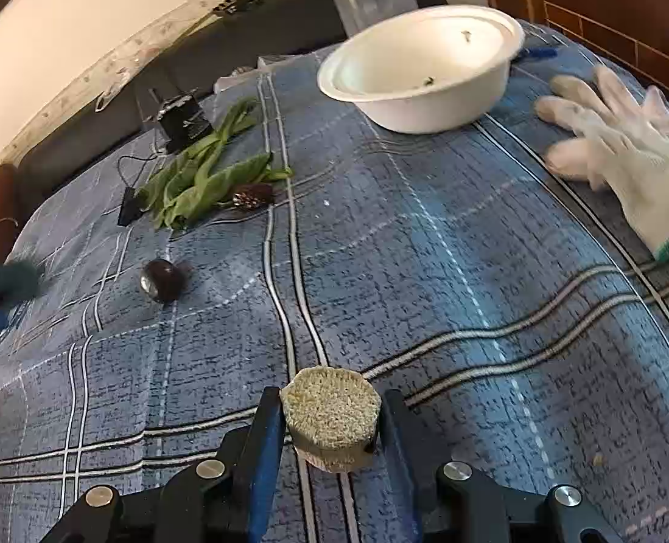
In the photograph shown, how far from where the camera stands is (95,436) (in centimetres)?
16.0

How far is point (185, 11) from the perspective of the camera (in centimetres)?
106.3

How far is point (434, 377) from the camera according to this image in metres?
0.123

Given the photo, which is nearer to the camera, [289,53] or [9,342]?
[9,342]

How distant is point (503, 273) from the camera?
0.472ft

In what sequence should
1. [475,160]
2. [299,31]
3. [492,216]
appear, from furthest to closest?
[299,31]
[475,160]
[492,216]

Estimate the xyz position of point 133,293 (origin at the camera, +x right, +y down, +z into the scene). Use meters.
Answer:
(-0.135, 0.013, 0.226)

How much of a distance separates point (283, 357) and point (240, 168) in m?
0.160

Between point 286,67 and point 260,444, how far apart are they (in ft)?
1.639

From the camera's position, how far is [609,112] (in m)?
0.170

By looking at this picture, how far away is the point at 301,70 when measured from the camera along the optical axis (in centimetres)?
43.1

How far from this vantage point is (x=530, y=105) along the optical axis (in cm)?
22.3

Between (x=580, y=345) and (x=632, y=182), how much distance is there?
0.090 metres

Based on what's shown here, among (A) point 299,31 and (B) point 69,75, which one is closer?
(A) point 299,31

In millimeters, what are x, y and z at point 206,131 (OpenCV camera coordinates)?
(-146, -164, 393)

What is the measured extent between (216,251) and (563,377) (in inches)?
7.51

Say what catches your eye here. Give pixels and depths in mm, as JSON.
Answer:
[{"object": "white knitted glove", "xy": [633, 150], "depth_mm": 135}]

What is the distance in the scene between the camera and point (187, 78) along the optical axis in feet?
3.448
